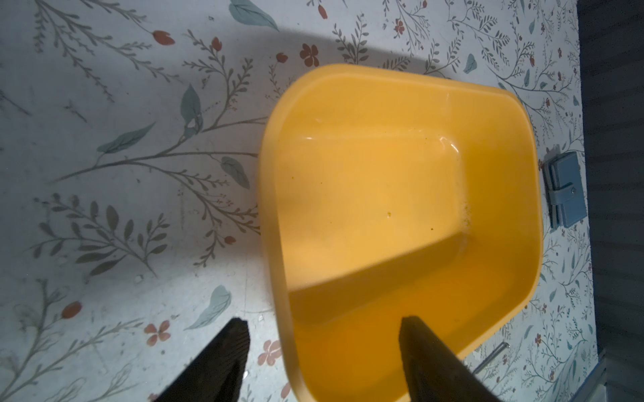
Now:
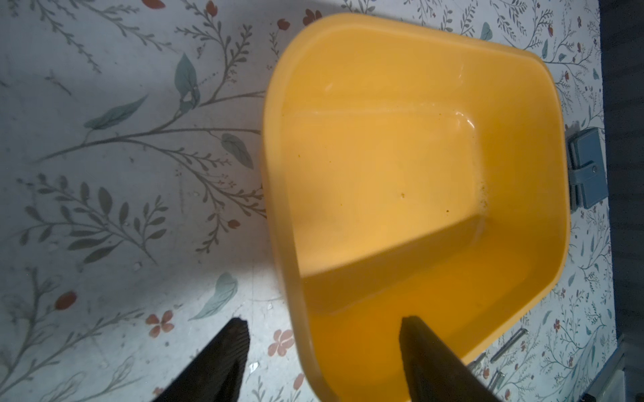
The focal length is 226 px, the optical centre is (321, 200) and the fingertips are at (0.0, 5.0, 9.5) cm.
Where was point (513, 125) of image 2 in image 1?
[492, 152]
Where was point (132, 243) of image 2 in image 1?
[135, 257]
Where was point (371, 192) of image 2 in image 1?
[359, 211]
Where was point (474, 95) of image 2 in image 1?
[458, 124]
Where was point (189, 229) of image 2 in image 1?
[187, 245]
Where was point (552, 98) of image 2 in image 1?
[526, 131]
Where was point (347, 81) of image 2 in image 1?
[338, 113]
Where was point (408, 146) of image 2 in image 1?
[395, 168]
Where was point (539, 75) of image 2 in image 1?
[515, 112]
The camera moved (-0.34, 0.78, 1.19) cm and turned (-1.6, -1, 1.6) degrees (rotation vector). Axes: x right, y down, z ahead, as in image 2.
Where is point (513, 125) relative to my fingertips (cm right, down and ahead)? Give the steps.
Same point in image 1: (492, 152)
Lens distortion: small
Without the rotation = (492, 152) rotated by (1.6, 1, -1.6) degrees = (498, 140)
Disparity in x = 498 - 513 = -15 px
Pixels from centre = 498 - 321 = 177 px
Depth = (focal length × move right - pixels from centre × move ahead) / disparity = (226 × (-0.34) - 177 × 1.19) / (-15) = (-76.84 - 210.63) / (-15) = -287.47 / (-15) = 19.2 cm
Right of the camera ≈ 16.4 cm
Down from the camera ≈ -6.0 cm
Offset = (right, down, depth) - fingertips = (16.4, -6.0, 19.2) - (0.0, 5.0, 9.5) = (16.4, -11.0, 9.7) cm
Would closing now pinch that exact spot? no
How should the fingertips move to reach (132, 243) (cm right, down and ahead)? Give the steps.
Same point in image 1: (135, 257)
Lens distortion: small
Without the rotation = (135, 257) rotated by (1.6, 1, -1.6) degrees = (144, 255)
Disparity in x = 144 - 132 = 12 px
Pixels from centre = 144 - 321 = -177 px
Depth = (focal length × move right - pixels from centre × move ahead) / disparity = (226 × (-0.34) - (-177) × 1.19) / 12 = (-76.84 - (-210.63)) / 12 = 133.79 / 12 = 11.1 cm
Right of the camera = (x - centre x) × depth / focal length = (132 - 321) × 11.1 / 226 = -9.3 cm
Down from the camera = (y - centre y) × depth / focal length = (243 - 200) × 11.1 / 226 = 2.1 cm
Offset = (right, down, depth) - fingertips = (-9.3, 2.1, 11.1) - (0.0, 5.0, 9.5) = (-9.3, -2.9, 1.6) cm
Would closing now pinch that exact spot? no
